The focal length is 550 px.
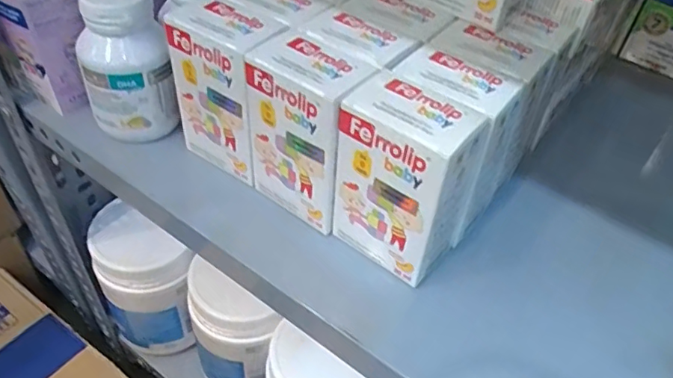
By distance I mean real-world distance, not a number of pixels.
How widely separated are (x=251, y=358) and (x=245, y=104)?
269 mm

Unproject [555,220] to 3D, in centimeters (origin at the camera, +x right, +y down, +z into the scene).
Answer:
(13.3, 1.9, 33.1)

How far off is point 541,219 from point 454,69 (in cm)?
11.9

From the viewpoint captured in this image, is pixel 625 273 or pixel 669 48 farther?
pixel 669 48

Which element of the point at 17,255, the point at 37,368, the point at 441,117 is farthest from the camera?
the point at 17,255

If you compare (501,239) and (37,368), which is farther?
(37,368)

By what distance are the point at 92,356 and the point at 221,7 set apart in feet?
1.329

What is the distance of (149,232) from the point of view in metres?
0.481

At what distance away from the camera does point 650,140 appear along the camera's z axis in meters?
0.399

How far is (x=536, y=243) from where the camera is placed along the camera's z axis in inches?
12.42

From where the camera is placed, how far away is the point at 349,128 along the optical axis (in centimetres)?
24.9

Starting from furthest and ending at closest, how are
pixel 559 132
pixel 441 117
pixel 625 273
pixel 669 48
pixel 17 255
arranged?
pixel 17 255 > pixel 669 48 > pixel 559 132 > pixel 625 273 > pixel 441 117

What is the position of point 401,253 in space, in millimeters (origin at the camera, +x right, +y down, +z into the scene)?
(33, 33, 277)

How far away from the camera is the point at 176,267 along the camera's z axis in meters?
0.473

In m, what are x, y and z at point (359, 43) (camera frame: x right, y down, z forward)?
(0.012, -0.074, 0.277)

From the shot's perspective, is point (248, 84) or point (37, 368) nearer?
point (248, 84)

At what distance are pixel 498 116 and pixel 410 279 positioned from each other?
0.309 feet

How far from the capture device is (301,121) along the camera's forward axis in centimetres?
26.3

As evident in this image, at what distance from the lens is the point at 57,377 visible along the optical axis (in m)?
0.528

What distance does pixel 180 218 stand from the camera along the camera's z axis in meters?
0.318

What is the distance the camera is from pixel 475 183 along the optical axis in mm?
275

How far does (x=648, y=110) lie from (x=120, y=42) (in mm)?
389

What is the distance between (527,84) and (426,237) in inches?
3.53
